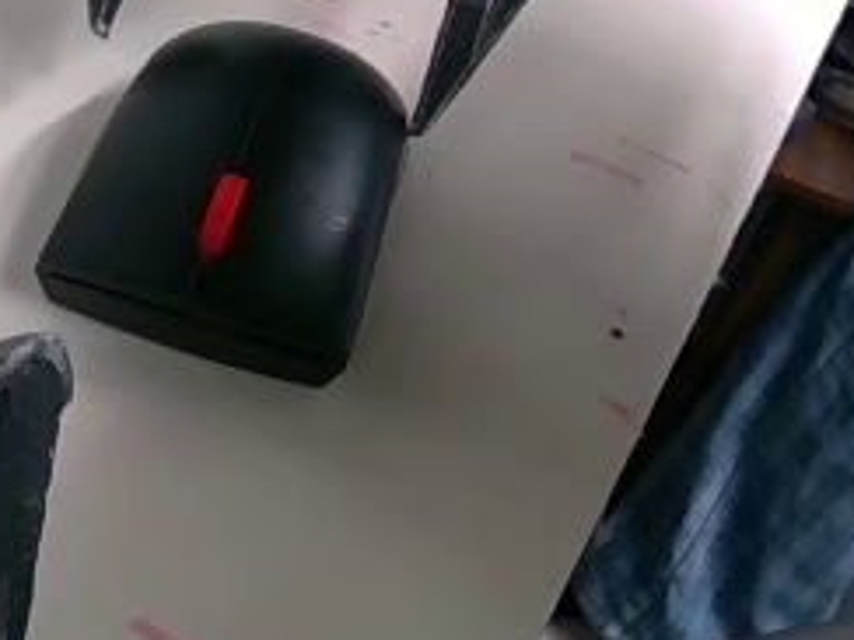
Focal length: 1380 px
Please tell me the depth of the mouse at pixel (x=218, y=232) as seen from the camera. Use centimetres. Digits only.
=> 24.4
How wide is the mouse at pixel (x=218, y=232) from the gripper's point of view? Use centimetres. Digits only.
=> 5.6
